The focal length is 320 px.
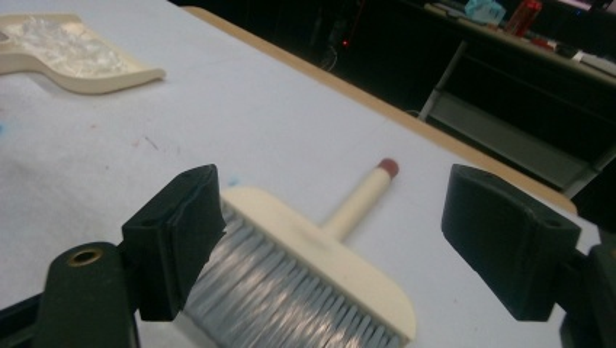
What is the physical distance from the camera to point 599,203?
140.4 centimetres

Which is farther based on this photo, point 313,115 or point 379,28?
point 379,28

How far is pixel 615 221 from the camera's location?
4.614 feet

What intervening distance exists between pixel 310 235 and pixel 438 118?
5.292ft

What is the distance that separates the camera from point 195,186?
0.275 feet

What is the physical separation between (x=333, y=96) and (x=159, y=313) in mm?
431

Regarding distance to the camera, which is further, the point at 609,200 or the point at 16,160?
the point at 609,200

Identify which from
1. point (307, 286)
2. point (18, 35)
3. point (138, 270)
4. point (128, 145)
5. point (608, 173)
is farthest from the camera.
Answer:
point (608, 173)

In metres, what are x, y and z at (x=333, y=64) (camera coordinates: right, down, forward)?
(0.163, -0.673, 1.917)

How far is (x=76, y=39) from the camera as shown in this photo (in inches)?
13.03

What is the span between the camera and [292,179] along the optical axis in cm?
30.2

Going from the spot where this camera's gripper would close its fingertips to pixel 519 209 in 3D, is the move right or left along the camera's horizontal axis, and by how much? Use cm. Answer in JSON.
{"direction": "right", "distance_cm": 4.1}

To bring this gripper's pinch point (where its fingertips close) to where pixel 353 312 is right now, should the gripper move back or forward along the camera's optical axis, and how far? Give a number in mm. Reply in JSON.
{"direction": "forward", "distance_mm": 80}

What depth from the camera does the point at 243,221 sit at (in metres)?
0.223

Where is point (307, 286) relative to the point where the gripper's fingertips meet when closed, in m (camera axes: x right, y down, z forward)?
(-0.009, 0.063, 0.087)

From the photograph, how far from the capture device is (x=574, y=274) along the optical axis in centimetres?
6.5

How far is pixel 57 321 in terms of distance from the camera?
4.8 cm

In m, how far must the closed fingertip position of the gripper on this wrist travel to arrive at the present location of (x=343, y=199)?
0.189

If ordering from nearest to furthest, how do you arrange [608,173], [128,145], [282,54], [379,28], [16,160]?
[16,160], [128,145], [282,54], [608,173], [379,28]

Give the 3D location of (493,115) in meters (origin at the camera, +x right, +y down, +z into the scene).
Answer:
(0.898, -0.287, 1.508)

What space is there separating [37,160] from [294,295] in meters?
0.220

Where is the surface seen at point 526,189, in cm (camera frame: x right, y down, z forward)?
(30.9, 2.0, 44.0)

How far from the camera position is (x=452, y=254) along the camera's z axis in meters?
0.282

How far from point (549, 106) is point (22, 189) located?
1.744 meters

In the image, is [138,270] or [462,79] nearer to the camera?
[138,270]

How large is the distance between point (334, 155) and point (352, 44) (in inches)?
70.23

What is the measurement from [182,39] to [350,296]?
0.453 m
